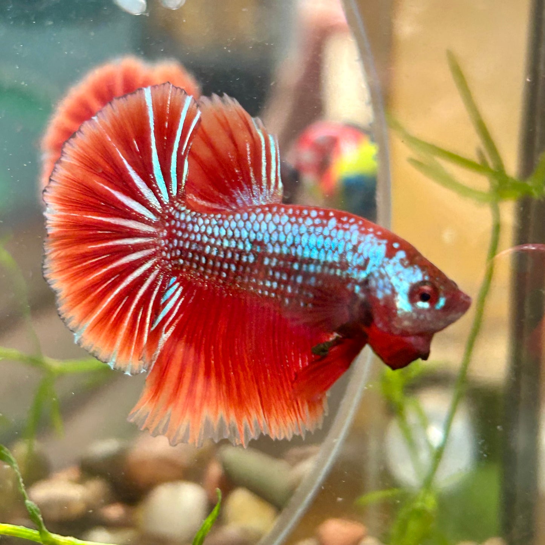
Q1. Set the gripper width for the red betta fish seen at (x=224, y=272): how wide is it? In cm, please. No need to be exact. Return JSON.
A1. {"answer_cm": 4}

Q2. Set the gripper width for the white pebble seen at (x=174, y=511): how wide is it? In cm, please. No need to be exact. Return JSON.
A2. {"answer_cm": 1}

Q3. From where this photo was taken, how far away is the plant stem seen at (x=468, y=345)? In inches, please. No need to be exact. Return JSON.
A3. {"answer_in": 5}

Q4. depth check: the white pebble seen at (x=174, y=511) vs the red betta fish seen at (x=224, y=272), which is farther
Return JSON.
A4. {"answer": "white pebble"}

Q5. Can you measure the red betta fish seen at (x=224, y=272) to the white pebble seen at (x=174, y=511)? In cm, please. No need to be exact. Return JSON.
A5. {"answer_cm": 6}

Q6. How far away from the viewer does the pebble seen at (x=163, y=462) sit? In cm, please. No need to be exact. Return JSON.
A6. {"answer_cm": 13}

